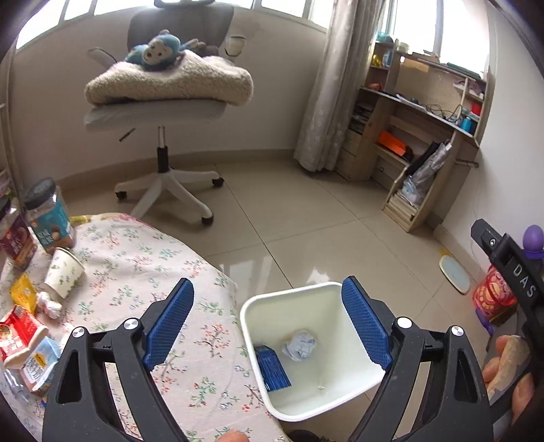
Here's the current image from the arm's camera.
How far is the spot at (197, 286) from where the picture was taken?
Depth: 34.7cm.
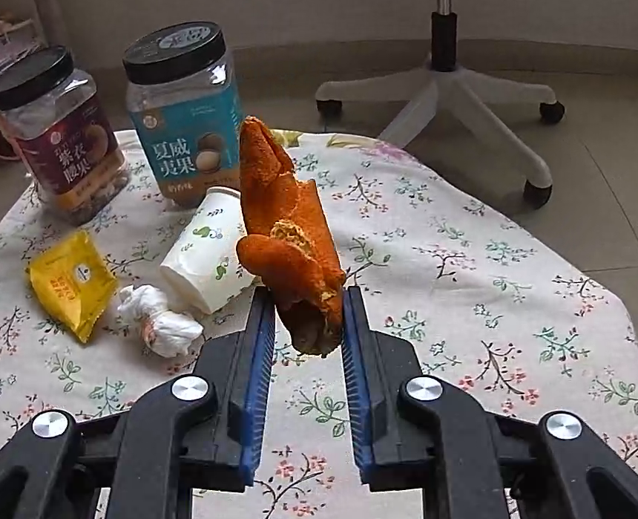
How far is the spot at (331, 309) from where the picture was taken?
Depth: 10.8cm.
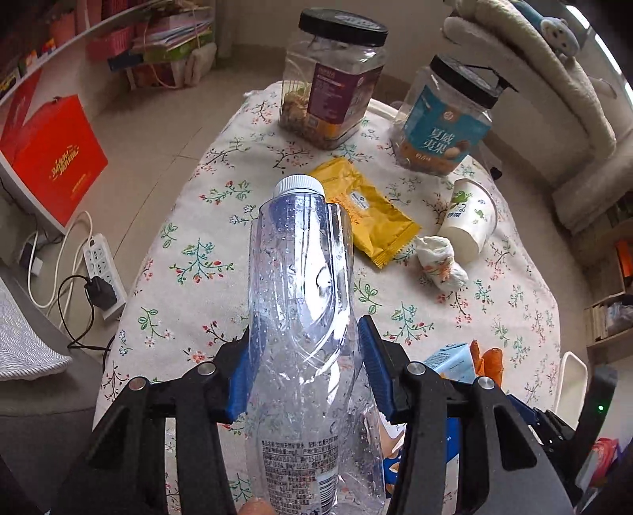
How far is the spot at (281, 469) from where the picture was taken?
Depth: 6.4cm.
